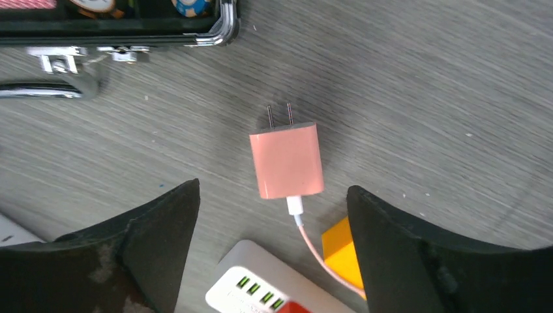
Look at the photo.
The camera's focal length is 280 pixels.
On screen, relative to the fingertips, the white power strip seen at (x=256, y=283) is lower.
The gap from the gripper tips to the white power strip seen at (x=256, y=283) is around 9.4 centimetres.
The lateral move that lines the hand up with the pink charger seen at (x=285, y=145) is 0.7 centimetres right.
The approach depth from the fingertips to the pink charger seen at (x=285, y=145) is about 3.1 centimetres.
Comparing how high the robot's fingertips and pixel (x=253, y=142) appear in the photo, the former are lower.
